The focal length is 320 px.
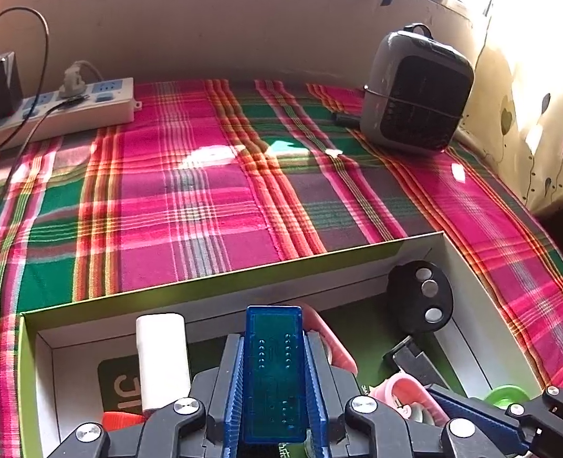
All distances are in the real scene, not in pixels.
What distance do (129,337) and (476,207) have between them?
343 mm

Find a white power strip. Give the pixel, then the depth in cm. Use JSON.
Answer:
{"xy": [94, 113], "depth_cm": 26.4}

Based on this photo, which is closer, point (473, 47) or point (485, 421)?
point (485, 421)

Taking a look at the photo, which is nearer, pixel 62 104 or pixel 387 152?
pixel 62 104

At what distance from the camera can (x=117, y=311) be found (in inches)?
4.94

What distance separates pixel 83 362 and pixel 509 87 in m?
0.687

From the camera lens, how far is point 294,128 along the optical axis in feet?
1.096

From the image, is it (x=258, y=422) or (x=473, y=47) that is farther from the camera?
(x=473, y=47)

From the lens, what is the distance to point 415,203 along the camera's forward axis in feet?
0.918

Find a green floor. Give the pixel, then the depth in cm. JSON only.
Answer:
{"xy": [350, 332], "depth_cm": 17.0}

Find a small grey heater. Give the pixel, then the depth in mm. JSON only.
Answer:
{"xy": [418, 97], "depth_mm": 294}

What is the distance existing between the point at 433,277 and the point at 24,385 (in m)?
0.218

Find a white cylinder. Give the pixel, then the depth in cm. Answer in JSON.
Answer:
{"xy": [162, 357], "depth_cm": 10.9}

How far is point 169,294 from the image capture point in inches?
5.21

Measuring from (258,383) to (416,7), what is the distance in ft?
1.884

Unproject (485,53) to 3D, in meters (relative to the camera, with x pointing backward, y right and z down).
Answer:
(-0.429, 0.361, -0.320)

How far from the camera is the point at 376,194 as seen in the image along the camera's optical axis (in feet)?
0.898

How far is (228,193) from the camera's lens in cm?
23.4

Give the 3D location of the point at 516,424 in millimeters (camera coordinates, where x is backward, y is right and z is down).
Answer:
(-87, 97, 75)

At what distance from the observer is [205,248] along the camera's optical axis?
0.194m

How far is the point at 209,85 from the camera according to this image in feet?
1.249
